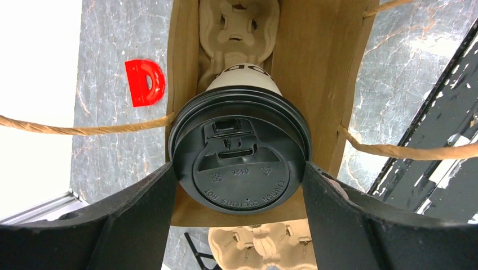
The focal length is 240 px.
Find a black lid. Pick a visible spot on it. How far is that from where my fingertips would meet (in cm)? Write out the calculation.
Where the fingertips would meet: pixel (239, 166), depth ≈ 14.9 cm
Black lid: pixel (239, 137), depth ≈ 13.0 cm
Forward = object depth - fingertip depth = 13.0 - 14.9 = -1.9 cm
Right of the fingertips ≈ 0.0 cm
Down from the fingertips ≈ -1.8 cm
Total distance = sqrt(forward^2 + right^2 + down^2) = sqrt((-1.9)^2 + 0.0^2 + (-1.8)^2) = 2.6 cm
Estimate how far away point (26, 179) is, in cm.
65.5
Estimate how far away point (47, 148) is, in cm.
66.5
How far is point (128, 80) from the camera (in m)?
0.508
